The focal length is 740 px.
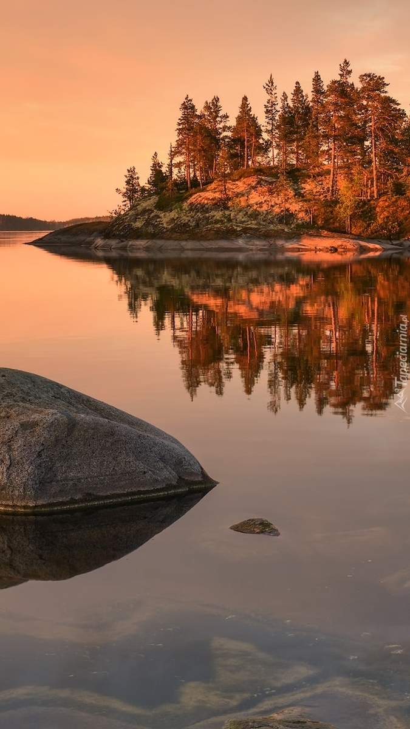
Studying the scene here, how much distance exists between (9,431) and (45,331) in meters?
19.2

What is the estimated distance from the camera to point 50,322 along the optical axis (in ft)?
108

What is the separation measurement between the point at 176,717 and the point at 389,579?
3.26 metres

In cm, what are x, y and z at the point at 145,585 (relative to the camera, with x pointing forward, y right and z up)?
(843, -68, -253)

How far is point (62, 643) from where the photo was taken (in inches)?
282

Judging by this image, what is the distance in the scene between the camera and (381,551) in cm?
898

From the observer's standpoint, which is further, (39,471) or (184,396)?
(184,396)

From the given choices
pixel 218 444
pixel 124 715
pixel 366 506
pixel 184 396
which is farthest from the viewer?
pixel 184 396

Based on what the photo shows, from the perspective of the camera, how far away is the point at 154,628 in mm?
7434

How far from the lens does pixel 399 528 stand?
382 inches

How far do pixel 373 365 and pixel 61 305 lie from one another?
23645 millimetres

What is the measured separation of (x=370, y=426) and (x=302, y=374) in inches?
209

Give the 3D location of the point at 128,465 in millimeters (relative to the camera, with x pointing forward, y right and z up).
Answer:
(11492, -1194, -1578)

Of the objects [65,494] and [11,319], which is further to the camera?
[11,319]

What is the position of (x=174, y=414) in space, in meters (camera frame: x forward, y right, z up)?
(16.08, -0.66, -1.09)

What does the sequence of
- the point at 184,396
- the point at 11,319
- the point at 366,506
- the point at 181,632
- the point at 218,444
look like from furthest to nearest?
the point at 11,319
the point at 184,396
the point at 218,444
the point at 366,506
the point at 181,632

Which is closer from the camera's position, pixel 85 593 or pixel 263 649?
pixel 263 649

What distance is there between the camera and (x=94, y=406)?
13055 mm

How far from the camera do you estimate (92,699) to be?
6.24 metres

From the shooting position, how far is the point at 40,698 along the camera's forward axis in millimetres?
6227

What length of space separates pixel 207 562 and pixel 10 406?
4.41 m

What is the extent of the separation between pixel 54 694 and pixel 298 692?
2.09 m

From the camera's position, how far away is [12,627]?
7.49 m
